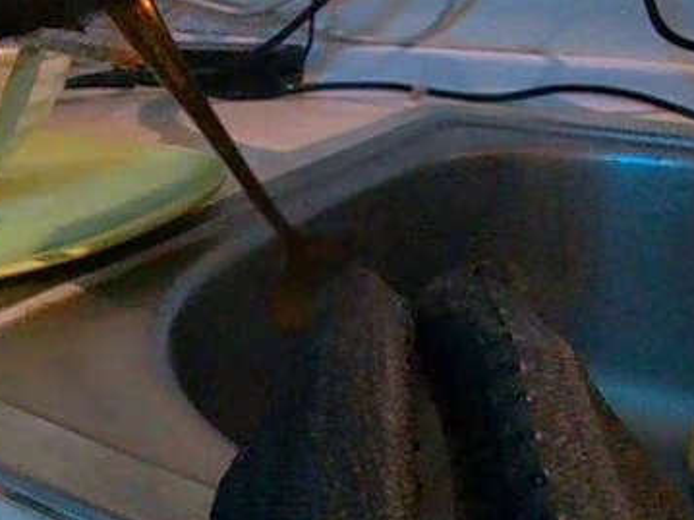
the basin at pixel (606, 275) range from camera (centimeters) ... 47.6
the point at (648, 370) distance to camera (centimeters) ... 49.2
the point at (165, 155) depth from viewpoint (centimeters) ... 37.7
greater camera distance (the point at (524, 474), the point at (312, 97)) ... point at (312, 97)
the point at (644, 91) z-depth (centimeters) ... 51.4
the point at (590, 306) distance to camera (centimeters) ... 48.6
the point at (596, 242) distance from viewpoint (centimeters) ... 46.8
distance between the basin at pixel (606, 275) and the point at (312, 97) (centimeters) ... 25.3
